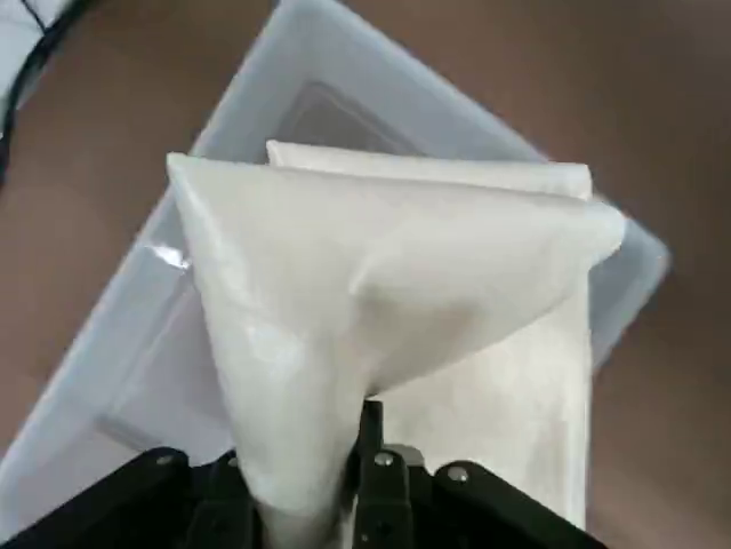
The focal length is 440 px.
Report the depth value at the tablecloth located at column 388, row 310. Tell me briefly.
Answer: Estimated at 6.1 in.
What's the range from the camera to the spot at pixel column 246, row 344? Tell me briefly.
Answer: Approximately 4.7 in.
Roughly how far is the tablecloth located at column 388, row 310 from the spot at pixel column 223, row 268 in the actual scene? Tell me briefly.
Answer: It's about 2.3 in.
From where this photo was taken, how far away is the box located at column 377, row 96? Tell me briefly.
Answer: I'd say 11.1 in.
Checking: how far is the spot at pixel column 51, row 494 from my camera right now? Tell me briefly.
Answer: Around 10.3 in.
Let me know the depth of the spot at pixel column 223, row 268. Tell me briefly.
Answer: Around 4.8 in.
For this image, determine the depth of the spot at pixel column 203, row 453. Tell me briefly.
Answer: Roughly 13.2 in from the viewpoint.
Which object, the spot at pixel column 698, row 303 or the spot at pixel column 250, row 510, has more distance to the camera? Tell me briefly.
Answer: The spot at pixel column 698, row 303.
